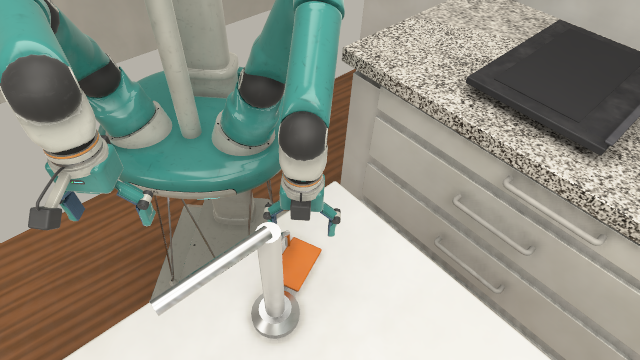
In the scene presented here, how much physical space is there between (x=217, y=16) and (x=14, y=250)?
1506 mm

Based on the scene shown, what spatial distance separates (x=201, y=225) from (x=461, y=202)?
100.9cm

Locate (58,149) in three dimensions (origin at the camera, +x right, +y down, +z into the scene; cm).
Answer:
(-30.3, -3.5, 47.1)

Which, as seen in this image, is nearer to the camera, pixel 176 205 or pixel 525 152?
pixel 525 152

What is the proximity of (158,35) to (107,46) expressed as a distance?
2203 mm

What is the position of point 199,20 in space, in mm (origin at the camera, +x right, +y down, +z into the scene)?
(-305, -404, 1030)

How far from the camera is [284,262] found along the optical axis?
32.78 inches

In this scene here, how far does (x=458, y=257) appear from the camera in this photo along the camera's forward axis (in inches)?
54.35

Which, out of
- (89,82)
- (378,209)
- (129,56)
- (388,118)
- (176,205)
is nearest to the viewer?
(89,82)

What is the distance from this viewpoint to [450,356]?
727 mm

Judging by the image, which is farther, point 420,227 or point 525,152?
point 420,227

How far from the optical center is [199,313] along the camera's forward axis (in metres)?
0.76

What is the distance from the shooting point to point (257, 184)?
1050 millimetres

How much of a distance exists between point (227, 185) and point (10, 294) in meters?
1.30

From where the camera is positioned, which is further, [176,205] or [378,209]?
[176,205]

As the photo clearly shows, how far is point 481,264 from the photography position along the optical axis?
1.31m

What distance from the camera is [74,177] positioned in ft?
1.64

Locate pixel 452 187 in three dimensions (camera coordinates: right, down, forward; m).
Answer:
(0.405, 0.023, 1.242)

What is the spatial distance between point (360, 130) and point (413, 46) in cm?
33.7

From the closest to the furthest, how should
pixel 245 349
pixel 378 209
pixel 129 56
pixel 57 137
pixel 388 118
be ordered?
1. pixel 57 137
2. pixel 245 349
3. pixel 388 118
4. pixel 378 209
5. pixel 129 56

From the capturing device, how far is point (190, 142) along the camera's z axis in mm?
1051

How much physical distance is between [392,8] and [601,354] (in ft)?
5.92

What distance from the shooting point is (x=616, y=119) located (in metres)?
1.01
